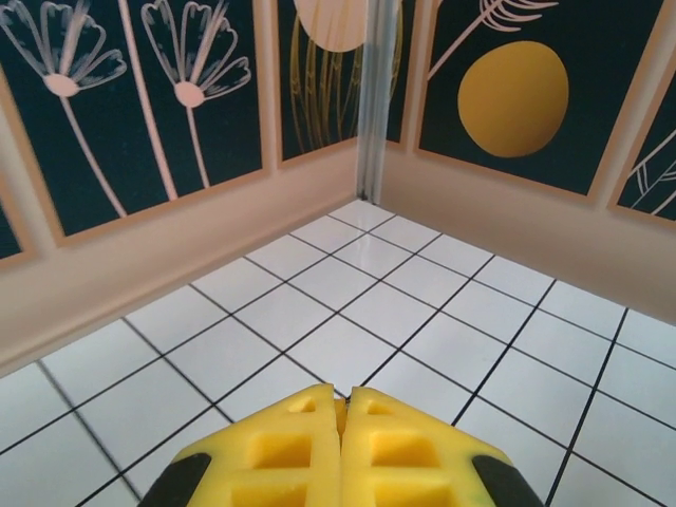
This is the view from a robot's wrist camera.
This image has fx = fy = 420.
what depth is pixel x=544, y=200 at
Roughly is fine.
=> 69 centimeters
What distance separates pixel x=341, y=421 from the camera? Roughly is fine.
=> 8 centimeters
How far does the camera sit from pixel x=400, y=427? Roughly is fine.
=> 7 centimeters
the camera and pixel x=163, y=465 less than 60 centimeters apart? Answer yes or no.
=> yes
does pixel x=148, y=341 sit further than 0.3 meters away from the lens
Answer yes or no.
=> yes
